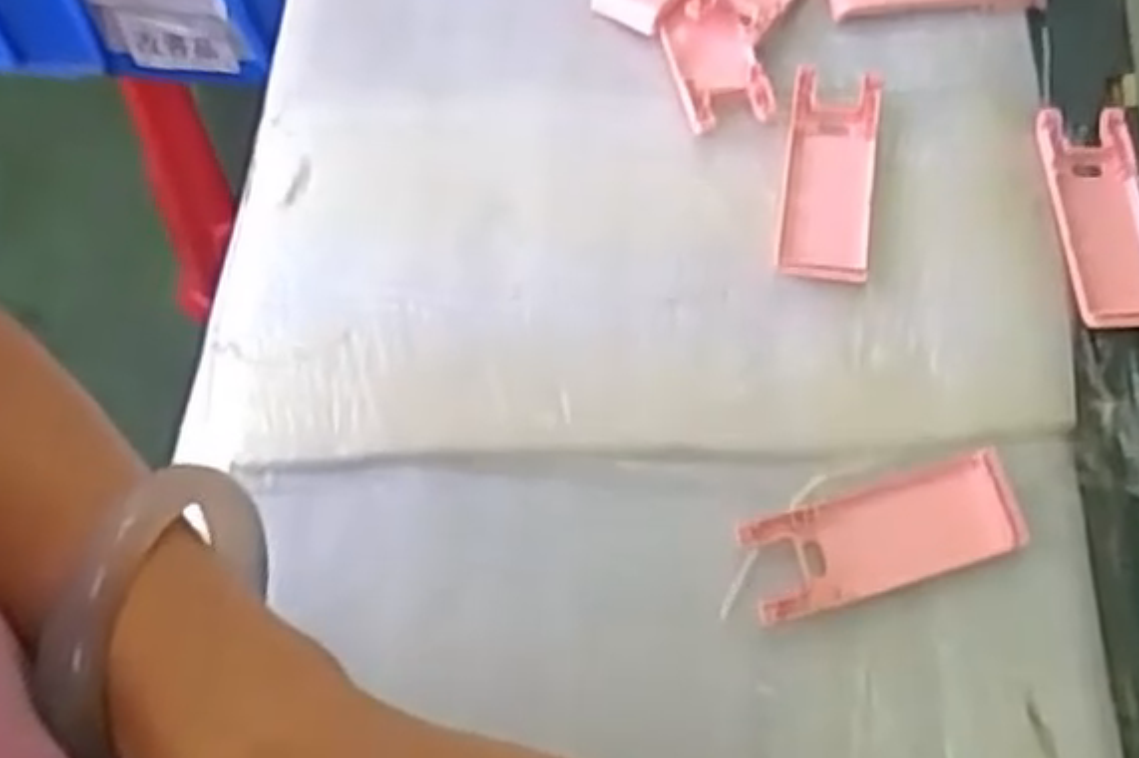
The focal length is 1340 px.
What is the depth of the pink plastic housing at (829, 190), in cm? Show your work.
Endpoints: (867, 76), (848, 285)
True size ≈ 9.1 cm
Apparent size = sqrt((867 - 848)^2 + (285 - 76)^2) = 210 px
Distance = focal length * true size / apparent size = 1340 * 9.1 / 210 = 58.1 cm
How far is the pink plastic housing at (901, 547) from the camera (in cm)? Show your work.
Endpoints: (758, 610), (1025, 528)
True size ≈ 10.6 cm
Apparent size = sqrt((1025 - 758)^2 + (610 - 528)^2) = 279 px
Distance = focal length * true size / apparent size = 1340 * 10.6 / 279 = 50.9 cm
